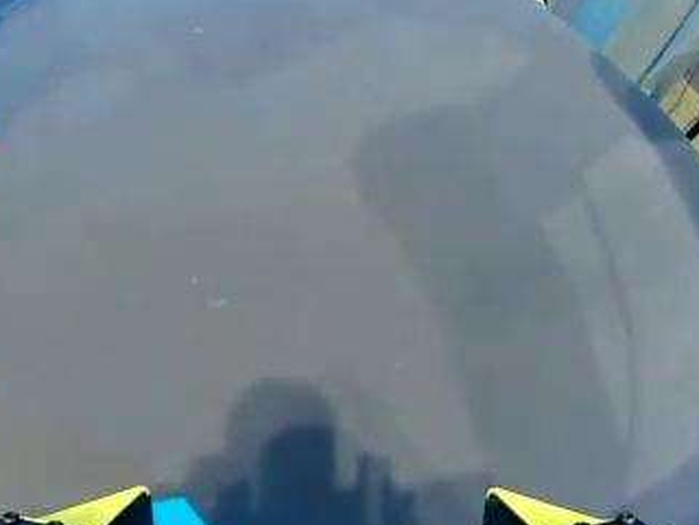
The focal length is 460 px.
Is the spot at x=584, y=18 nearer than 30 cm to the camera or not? nope
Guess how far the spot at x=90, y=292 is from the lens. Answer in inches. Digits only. 12.2
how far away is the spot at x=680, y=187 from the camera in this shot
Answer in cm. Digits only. 41.1
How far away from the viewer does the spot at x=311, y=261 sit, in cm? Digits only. 33.4
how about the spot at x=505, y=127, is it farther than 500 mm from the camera nope
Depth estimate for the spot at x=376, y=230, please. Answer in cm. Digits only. 34.9
